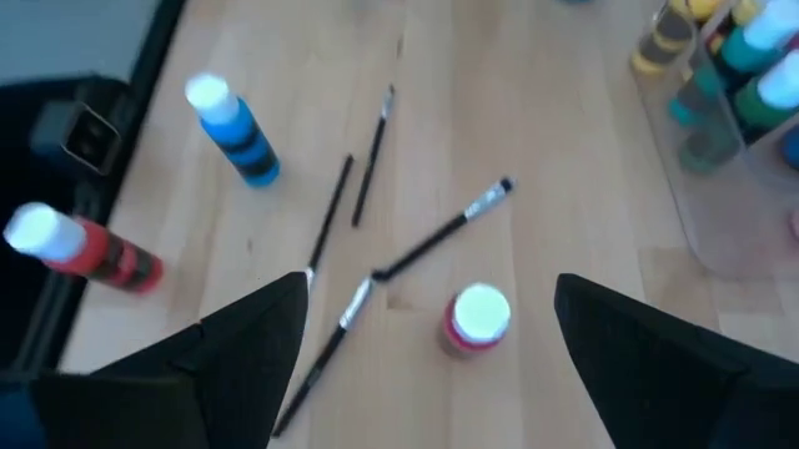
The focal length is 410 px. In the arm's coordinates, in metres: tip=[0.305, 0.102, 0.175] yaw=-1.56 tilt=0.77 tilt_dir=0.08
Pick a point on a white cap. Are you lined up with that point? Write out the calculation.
White cap: at (43, 232)
Spot straight below the gripper: (429, 357)
Error right in the image: about -0.212 m
Error up in the image: about 0.055 m
Image right, in the arm's axes = (cos(yaw), sin(yaw)) = (cos(-1.56), sin(-1.56)) = (0.011, -1.000)
Image up, in the arm's axes = (-sin(yaw), cos(yaw)) = (1.000, 0.011)
Move = error right * image right + error up * image up = -0.212 * (0.011, -1.000) + 0.055 * (1.000, 0.011) = (0.053, 0.213) m
Goal = tip + move = (0.305, 0.102) + (0.053, 0.213) = (0.358, 0.315) m
Length of the move = sqrt(0.053^2 + 0.213^2) = 0.219 m
Lined up (within 0.02 m)? 0.219 >= 0.02, so no
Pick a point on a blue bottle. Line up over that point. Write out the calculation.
Blue bottle: at (229, 124)
Spot straight below the gripper: (429, 357)
Error right in the image: about -0.130 m
Error up in the image: about 0.139 m
Image right, in the arm's axes = (cos(yaw), sin(yaw)) = (cos(-1.56), sin(-1.56)) = (0.011, -1.000)
Image up, in the arm's axes = (-sin(yaw), cos(yaw)) = (1.000, 0.011)
Move = error right * image right + error up * image up = -0.130 * (0.011, -1.000) + 0.139 * (1.000, 0.011) = (0.138, 0.132) m
Goal = tip + move = (0.305, 0.102) + (0.138, 0.132) = (0.443, 0.234) m
Length of the move = sqrt(0.138^2 + 0.132^2) = 0.191 m
Lined up before moving (within 0.02 m)? 0.191 >= 0.02, so no
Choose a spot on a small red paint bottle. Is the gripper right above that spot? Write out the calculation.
Small red paint bottle: at (79, 248)
Spot straight below the gripper: (429, 357)
Error right in the image: about -0.207 m
Error up in the image: about 0.053 m
Image right, in the arm's axes = (cos(yaw), sin(yaw)) = (cos(-1.56), sin(-1.56)) = (0.011, -1.000)
Image up, in the arm's axes = (-sin(yaw), cos(yaw)) = (1.000, 0.011)
Move = error right * image right + error up * image up = -0.207 * (0.011, -1.000) + 0.053 * (1.000, 0.011) = (0.051, 0.208) m
Goal = tip + move = (0.305, 0.102) + (0.051, 0.208) = (0.356, 0.310) m
Length of the move = sqrt(0.051^2 + 0.208^2) = 0.214 m
Lined up (within 0.02 m)? 0.214 >= 0.02, so no
